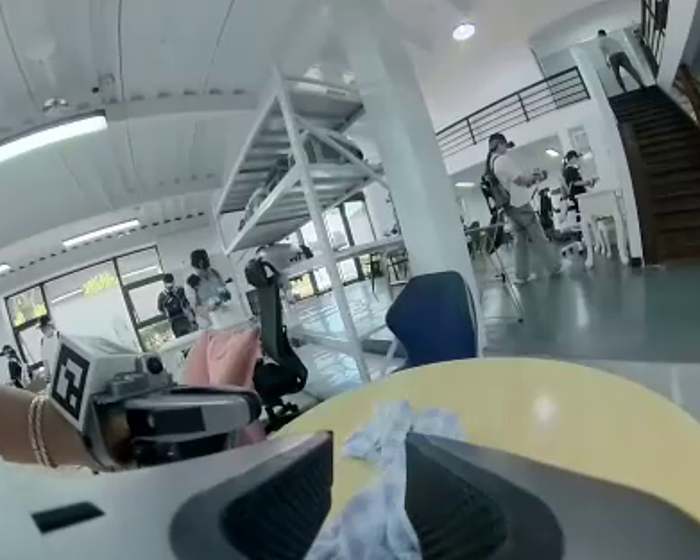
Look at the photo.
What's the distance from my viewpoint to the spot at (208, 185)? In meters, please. 3.980m
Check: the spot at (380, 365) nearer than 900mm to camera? no
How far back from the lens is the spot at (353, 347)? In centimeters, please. 122.6cm
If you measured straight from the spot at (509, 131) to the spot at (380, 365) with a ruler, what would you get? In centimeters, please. 654.7cm
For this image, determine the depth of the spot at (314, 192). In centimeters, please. 117.4cm
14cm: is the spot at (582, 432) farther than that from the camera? yes
